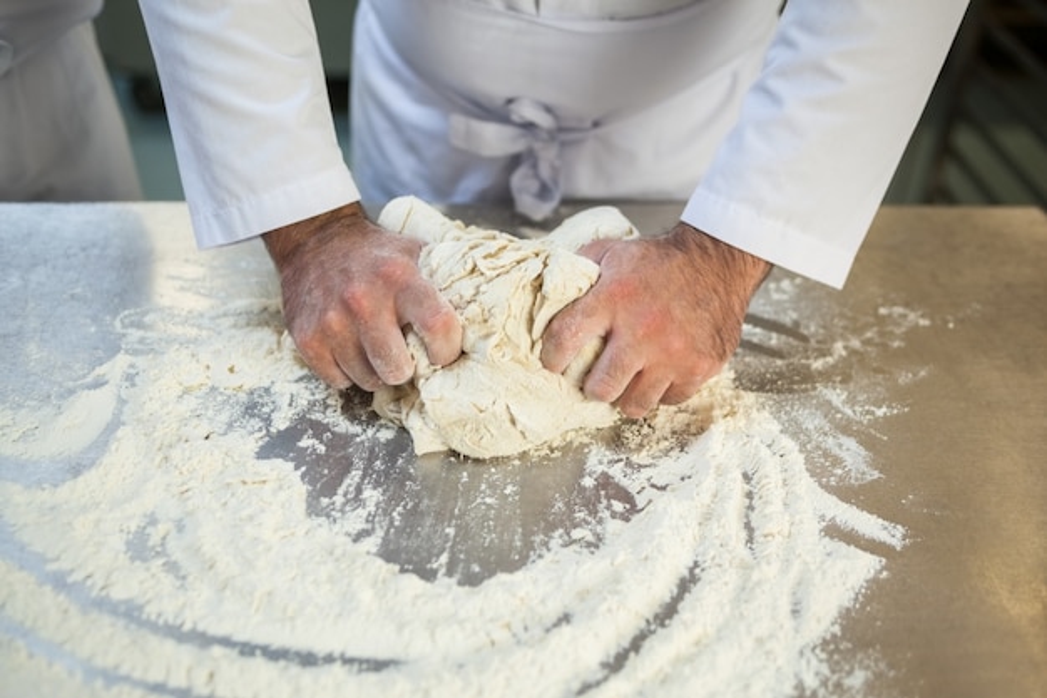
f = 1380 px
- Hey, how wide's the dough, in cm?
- approx. 20 centimetres
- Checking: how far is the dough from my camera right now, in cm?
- approx. 124 centimetres
